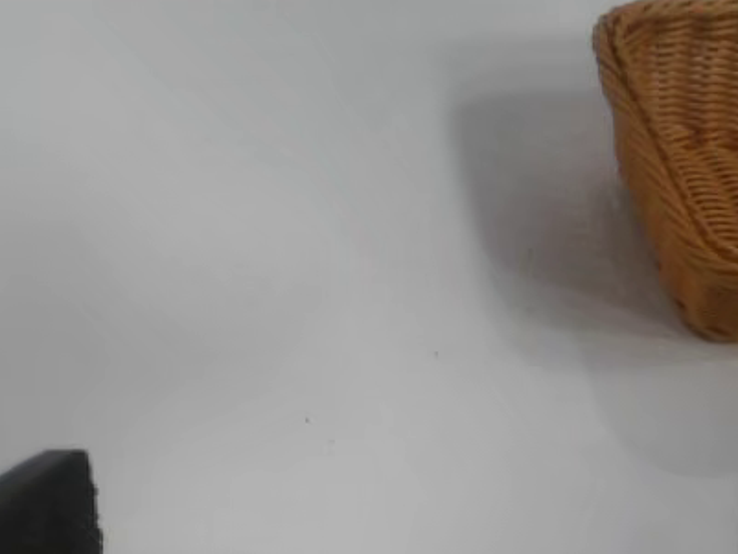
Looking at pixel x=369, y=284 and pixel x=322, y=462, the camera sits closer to pixel x=322, y=462.
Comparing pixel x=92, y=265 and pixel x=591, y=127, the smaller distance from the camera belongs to pixel x=92, y=265.
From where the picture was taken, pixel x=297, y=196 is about 20.1 inches away.
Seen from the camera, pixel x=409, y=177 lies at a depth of 20.6 inches.
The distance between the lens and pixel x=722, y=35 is 19.4 inches.
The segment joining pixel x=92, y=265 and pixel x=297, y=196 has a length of 4.3 inches.
